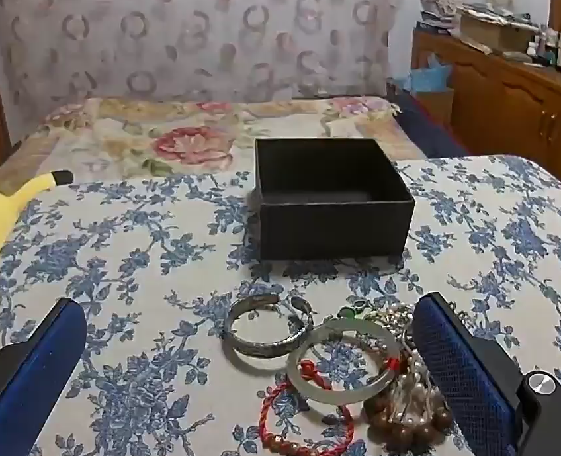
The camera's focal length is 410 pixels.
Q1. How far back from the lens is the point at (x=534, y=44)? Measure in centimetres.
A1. around 153.4 cm

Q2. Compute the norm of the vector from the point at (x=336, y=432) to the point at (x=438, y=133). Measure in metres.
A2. around 1.288 m

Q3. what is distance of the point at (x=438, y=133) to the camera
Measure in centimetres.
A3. around 131.3 cm

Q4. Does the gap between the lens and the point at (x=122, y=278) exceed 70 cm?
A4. no

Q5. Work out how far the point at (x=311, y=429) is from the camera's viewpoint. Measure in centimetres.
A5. around 21.9 cm

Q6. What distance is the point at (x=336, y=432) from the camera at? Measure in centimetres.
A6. around 21.8 cm

